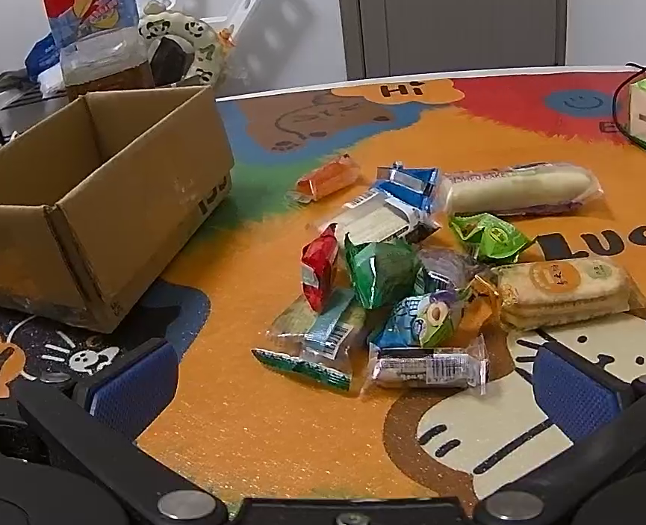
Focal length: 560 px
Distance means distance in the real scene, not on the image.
Please determine how far apart the spot at <334, 360> and the spot at <147, 481> are.
Approximately 0.237 m

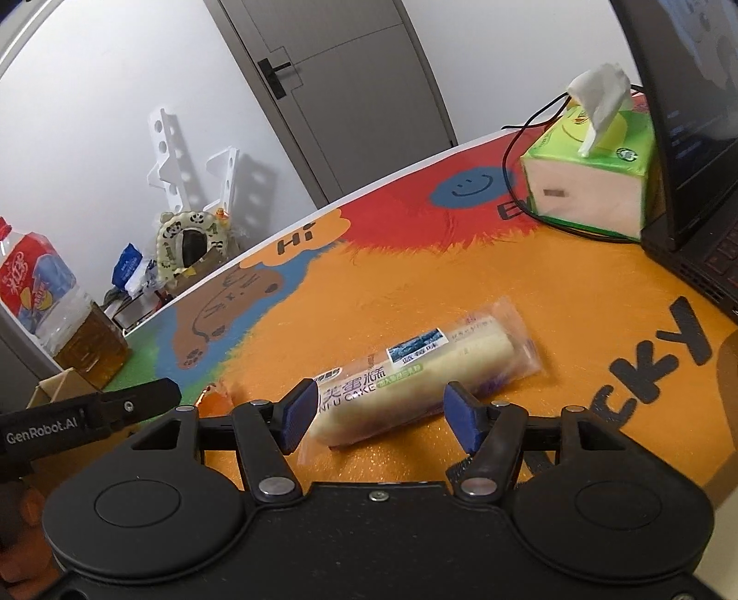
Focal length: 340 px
Please determine how far apart the spot at <637, 404> and the spot at <347, 413> are.
Approximately 0.149 m

